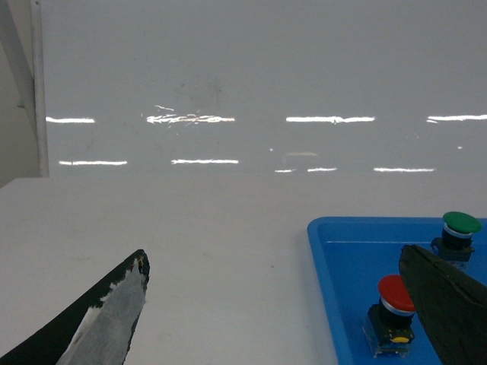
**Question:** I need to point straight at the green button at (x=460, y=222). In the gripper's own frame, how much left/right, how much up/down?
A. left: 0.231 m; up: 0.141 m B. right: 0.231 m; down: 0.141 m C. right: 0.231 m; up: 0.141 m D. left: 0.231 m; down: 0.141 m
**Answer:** B.

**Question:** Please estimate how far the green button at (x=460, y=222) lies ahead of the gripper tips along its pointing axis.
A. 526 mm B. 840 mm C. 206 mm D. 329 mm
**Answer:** C.

